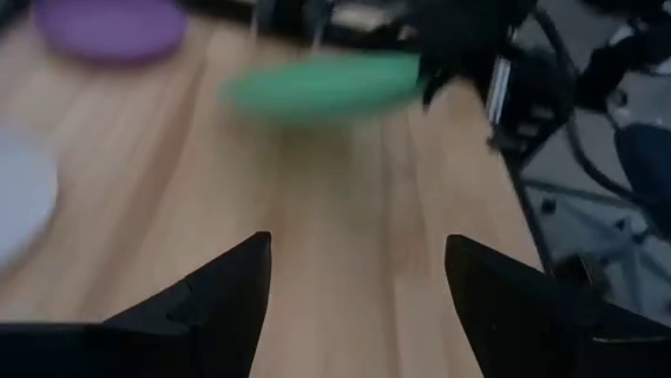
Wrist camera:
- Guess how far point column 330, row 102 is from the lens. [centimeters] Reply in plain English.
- Point column 330, row 102 has a depth from the camera of 34.5 centimeters.
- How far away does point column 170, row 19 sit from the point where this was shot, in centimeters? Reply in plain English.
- From the viewpoint of this photo, point column 170, row 19 is 59.6 centimeters away.
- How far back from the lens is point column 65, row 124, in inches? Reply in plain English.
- From the lens, point column 65, row 124 is about 16.9 inches away.
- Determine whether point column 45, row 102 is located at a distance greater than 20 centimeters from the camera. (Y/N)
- Y.
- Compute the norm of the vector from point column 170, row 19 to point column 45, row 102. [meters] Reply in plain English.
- From point column 170, row 19 to point column 45, row 102 it is 0.238 meters.
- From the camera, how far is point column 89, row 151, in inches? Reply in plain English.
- The distance between the lens and point column 89, row 151 is 16.2 inches.
